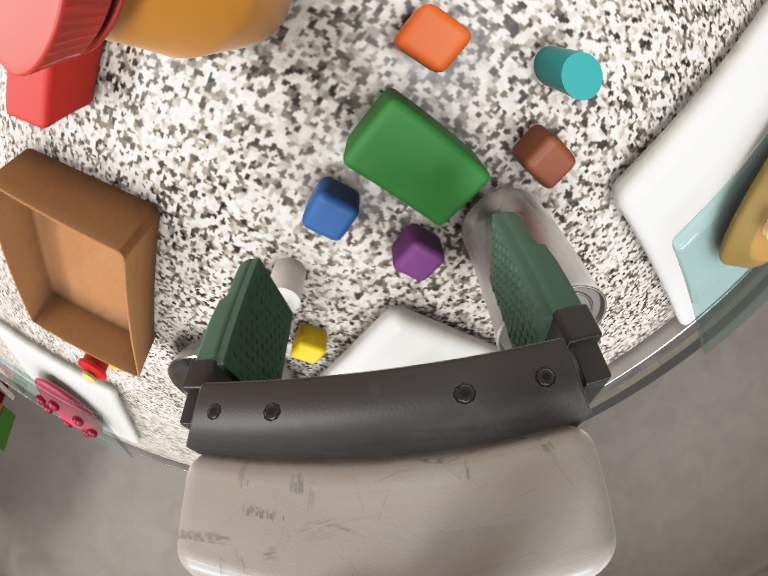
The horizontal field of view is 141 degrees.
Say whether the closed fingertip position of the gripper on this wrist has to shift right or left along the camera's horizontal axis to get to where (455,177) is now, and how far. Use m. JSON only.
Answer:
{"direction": "right", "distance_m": 0.040}

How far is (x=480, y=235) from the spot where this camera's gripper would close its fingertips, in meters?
0.095

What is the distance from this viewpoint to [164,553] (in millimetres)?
1577

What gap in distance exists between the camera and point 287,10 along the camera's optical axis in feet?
0.369

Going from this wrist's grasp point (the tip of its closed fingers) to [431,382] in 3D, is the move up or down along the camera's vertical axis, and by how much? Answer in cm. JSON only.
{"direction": "down", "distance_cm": 2.8}

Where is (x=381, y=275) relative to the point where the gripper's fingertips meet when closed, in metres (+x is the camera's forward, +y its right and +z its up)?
(0.131, 0.000, 0.002)

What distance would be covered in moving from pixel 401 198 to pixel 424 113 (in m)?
0.050

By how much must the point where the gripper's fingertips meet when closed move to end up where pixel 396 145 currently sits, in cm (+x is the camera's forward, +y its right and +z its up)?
(1.3, 0.8, 6.2)

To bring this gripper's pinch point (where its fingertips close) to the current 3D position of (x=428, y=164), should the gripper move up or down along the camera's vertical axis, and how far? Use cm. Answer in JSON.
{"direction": "up", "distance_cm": 5.5}

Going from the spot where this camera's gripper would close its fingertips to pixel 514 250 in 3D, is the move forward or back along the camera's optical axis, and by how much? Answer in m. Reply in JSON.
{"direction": "back", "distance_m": 0.036}

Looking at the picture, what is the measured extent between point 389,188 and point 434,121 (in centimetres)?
4.6

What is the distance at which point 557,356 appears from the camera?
0.060 m

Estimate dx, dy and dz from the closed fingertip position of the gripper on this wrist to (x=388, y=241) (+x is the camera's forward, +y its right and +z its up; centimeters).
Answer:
(10.5, 0.5, 2.7)

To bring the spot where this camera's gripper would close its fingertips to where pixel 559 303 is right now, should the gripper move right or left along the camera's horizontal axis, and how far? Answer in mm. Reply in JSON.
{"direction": "right", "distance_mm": 50}

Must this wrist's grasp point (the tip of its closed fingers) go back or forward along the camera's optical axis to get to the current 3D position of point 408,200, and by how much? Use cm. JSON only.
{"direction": "forward", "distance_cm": 3.6}

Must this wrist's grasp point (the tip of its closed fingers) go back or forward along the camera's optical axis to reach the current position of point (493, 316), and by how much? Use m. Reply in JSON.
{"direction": "forward", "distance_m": 0.038}

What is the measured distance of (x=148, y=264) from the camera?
0.701 ft

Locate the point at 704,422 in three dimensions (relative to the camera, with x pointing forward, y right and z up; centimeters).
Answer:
(204.0, 378.9, -159.0)

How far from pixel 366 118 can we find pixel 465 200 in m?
0.071

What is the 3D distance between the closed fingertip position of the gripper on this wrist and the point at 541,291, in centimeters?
6.8
